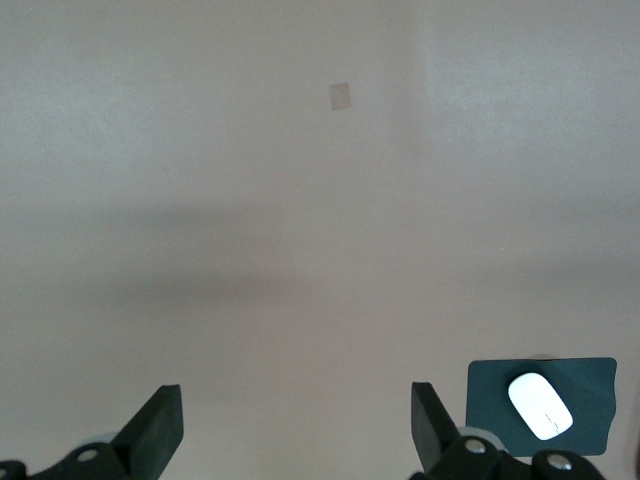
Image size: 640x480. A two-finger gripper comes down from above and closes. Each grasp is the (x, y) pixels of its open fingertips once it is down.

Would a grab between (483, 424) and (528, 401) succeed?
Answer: No

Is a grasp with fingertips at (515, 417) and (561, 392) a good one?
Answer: Yes

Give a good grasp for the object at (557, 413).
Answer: [[511, 414], [560, 387]]

